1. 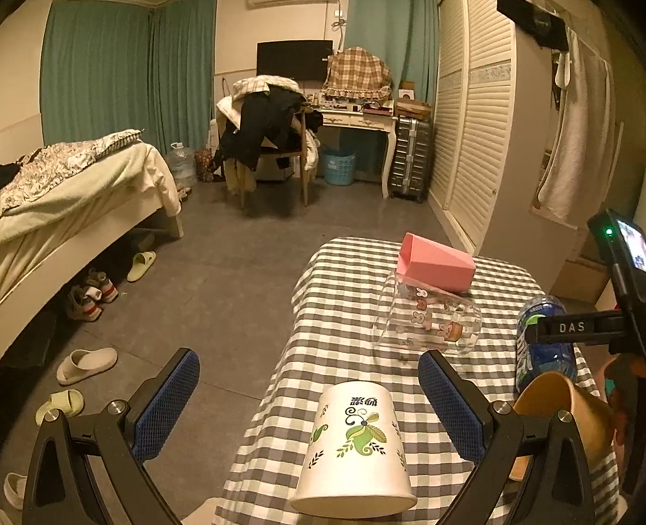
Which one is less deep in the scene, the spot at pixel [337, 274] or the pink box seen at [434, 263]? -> The pink box seen at [434, 263]
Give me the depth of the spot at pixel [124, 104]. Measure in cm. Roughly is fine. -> ~202cm
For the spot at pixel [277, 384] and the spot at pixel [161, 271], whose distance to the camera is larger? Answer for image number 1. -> The spot at pixel [161, 271]
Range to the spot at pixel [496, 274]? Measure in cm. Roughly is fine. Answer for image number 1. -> ~37cm
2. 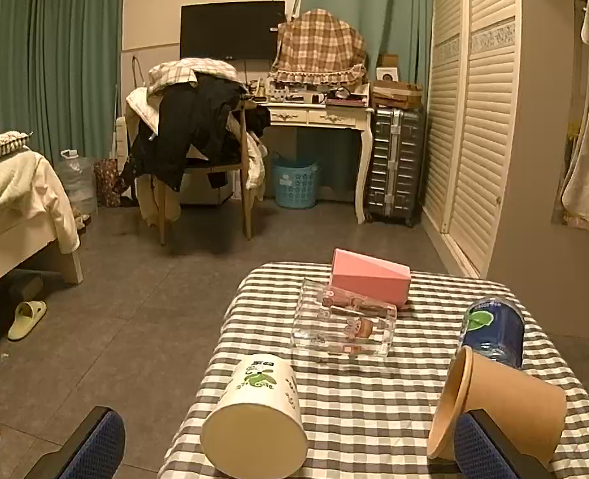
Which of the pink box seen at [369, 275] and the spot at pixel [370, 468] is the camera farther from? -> The pink box seen at [369, 275]
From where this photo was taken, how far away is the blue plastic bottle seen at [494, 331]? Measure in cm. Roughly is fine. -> ~32cm
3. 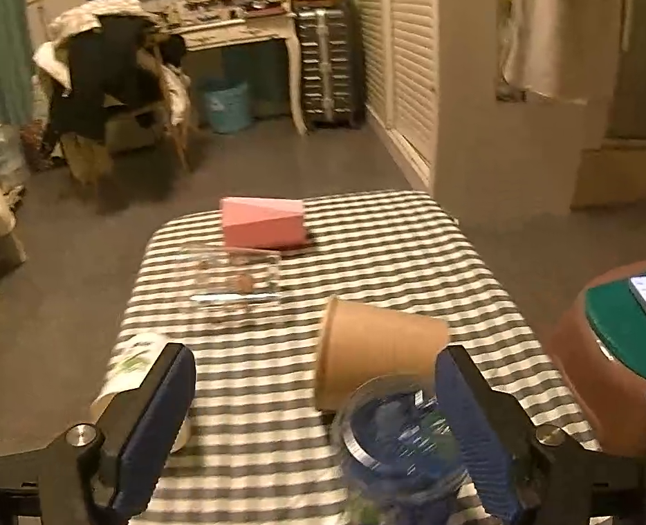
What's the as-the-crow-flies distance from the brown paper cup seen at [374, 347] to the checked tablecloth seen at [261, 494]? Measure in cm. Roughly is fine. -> ~13cm
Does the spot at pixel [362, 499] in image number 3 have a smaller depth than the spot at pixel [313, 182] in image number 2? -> Yes
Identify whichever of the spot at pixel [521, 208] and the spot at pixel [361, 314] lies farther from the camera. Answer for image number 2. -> The spot at pixel [521, 208]
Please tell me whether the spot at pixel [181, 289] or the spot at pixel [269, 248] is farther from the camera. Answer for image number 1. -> The spot at pixel [269, 248]
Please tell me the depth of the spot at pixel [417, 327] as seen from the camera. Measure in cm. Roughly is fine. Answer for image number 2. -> ~45cm
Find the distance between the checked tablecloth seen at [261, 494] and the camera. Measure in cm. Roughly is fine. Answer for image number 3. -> ~26cm
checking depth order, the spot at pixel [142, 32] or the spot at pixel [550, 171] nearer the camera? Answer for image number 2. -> The spot at pixel [550, 171]
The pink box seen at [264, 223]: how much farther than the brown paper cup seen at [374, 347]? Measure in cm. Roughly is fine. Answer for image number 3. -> ~21cm
